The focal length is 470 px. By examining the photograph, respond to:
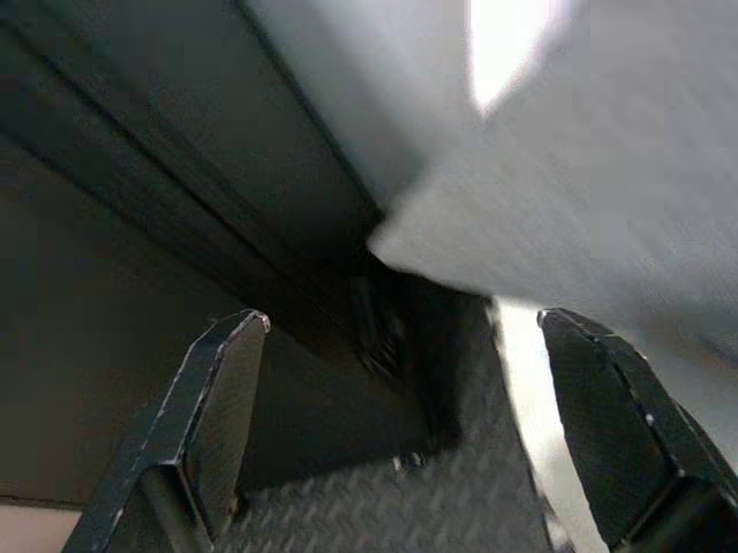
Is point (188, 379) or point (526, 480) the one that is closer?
point (188, 379)

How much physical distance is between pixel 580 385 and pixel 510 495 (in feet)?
1.80

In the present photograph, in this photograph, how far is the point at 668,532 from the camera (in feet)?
0.23

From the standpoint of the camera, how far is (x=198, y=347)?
0.08m

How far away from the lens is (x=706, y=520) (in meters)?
0.07

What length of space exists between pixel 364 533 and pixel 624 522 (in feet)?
2.09

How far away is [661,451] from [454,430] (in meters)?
0.59

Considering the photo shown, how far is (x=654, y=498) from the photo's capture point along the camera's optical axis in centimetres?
6.9

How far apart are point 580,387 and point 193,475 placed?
0.07 metres

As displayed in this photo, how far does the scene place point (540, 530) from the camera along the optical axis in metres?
0.53

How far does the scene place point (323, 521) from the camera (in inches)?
26.29

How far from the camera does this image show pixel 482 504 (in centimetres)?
57.9

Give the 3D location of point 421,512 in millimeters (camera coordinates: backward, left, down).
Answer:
(-615, -64, 311)

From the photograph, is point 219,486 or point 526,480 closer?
point 219,486

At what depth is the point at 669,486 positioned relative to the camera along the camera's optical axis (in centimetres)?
6.7

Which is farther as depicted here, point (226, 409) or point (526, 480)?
point (526, 480)

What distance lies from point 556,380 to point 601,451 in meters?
0.02

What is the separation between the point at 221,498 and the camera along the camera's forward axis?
79 mm

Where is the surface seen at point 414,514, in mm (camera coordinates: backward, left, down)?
(-618, -55, 316)

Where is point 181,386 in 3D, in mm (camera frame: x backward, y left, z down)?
(-75, 31, 18)
